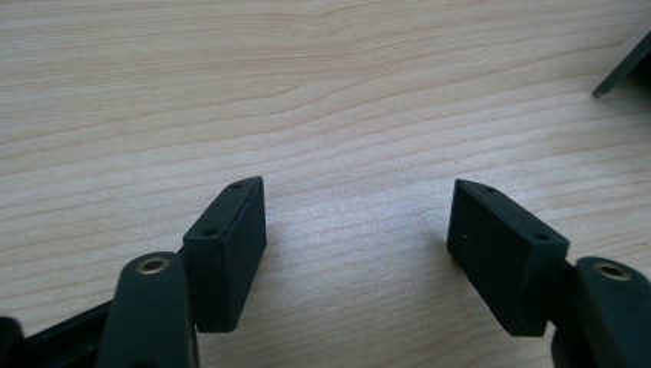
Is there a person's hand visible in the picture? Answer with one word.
No
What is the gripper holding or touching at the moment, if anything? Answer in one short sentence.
The gripper isn't holding anything; its jaws are open and empty.
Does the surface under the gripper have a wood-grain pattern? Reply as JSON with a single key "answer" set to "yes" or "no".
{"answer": "yes"}
The spot at <625, 69> to the point at <323, 72>, how far?
Around 11.8 centimeters, point to point.
